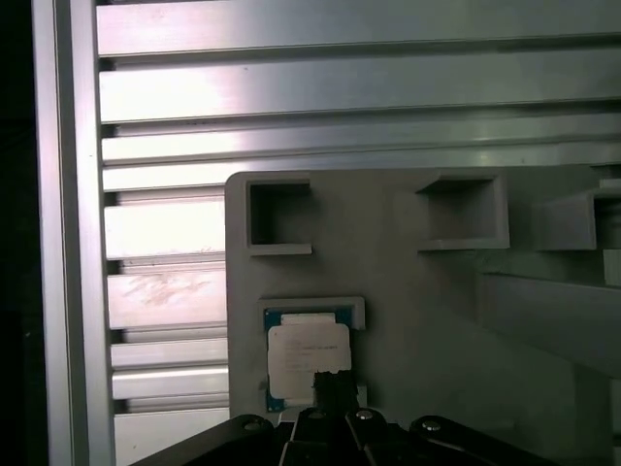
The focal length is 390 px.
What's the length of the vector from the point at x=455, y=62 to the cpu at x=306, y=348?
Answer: ~187 millimeters
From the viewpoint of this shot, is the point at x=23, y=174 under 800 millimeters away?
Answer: nope
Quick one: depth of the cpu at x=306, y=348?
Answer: Somewhere near 200 millimeters.
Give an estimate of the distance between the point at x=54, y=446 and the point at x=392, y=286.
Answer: Straight line: 212 millimeters.
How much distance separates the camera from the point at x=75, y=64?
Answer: It's about 224 millimeters away.
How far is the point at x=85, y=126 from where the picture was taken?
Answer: 223 millimeters or so.
